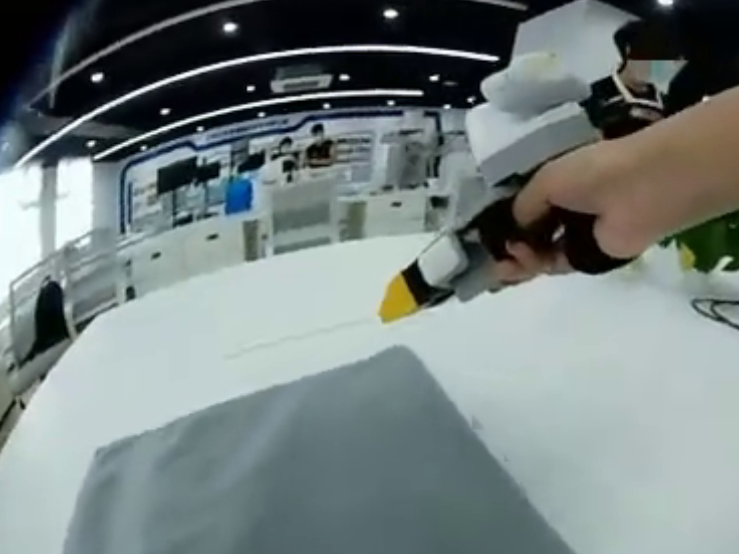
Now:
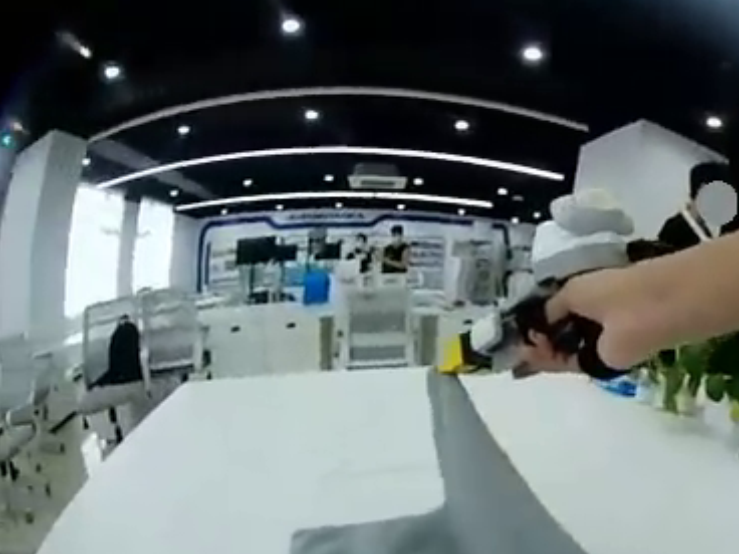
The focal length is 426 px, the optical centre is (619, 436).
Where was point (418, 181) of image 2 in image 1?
[344, 77]
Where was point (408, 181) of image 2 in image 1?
[333, 78]
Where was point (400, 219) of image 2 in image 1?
[325, 118]
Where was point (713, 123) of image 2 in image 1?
[664, 1]
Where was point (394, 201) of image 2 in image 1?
[319, 101]
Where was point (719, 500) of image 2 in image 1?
[673, 343]
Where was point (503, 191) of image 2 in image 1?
[434, 78]
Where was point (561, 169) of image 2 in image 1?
[496, 51]
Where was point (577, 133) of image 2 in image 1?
[515, 12]
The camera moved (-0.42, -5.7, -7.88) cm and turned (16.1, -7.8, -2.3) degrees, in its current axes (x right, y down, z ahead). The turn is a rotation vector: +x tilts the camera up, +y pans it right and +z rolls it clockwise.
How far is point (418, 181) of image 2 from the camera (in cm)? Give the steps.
In image 1: (344, 77)
Lens distortion: too large to triangulate
Depth ≈ 486.1 cm
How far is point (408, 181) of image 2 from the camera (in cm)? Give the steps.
In image 1: (333, 78)
Lens distortion: too large to triangulate
Depth ≈ 476.6 cm
